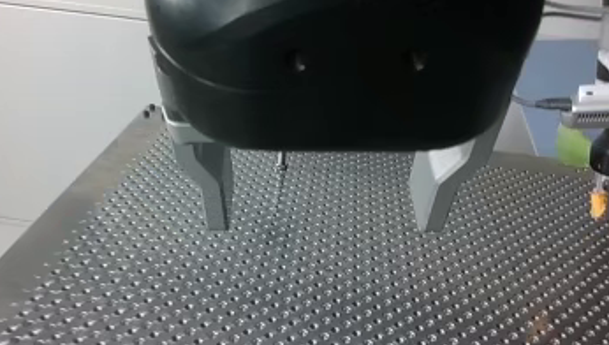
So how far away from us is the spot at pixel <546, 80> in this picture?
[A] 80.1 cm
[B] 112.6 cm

[B] 112.6 cm

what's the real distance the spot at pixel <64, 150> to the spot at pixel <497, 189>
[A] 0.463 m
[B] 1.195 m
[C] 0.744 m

[B] 1.195 m

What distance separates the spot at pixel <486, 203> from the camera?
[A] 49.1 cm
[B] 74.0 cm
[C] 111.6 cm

[B] 74.0 cm

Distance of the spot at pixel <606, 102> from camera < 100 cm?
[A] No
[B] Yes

[B] Yes

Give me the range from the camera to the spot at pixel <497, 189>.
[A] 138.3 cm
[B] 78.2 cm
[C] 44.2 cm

[B] 78.2 cm

